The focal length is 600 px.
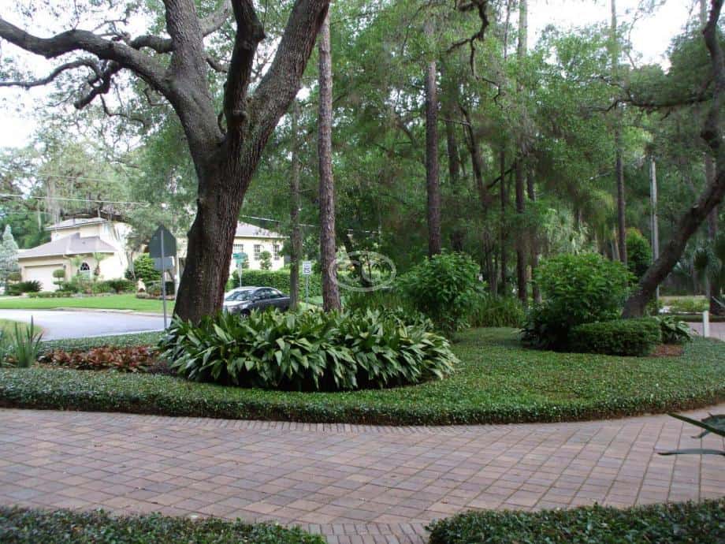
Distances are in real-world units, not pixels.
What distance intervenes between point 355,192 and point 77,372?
12.8 m

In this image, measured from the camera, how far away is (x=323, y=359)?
25.4 feet

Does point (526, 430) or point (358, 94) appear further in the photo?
point (358, 94)

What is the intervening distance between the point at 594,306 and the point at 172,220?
34932mm

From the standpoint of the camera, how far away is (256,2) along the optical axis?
54.5ft

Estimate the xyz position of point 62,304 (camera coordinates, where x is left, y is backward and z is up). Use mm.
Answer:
(17671, -35344, -1927)

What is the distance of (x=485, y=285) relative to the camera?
13.7 m

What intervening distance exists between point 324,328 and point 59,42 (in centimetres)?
677

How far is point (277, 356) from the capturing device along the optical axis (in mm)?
7609

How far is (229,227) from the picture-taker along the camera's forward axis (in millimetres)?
9727

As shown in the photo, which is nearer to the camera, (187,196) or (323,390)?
(323,390)

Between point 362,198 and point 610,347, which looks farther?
point 362,198

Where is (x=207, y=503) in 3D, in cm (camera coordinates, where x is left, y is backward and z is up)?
(108, -418, -161)

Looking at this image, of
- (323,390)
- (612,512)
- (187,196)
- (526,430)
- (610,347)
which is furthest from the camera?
(187,196)

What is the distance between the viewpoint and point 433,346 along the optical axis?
9312 millimetres

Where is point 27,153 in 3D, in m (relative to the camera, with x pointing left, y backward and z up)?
(24.72, -44.22, 8.74)

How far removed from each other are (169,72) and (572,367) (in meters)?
8.36

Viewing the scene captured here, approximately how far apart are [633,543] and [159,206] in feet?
139

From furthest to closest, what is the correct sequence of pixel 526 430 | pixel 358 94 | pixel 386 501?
pixel 358 94 → pixel 526 430 → pixel 386 501

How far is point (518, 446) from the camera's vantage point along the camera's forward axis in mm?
5781

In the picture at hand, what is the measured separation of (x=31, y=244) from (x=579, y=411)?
229 feet

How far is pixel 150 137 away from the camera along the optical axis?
63.2 ft

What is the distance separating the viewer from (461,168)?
904 inches
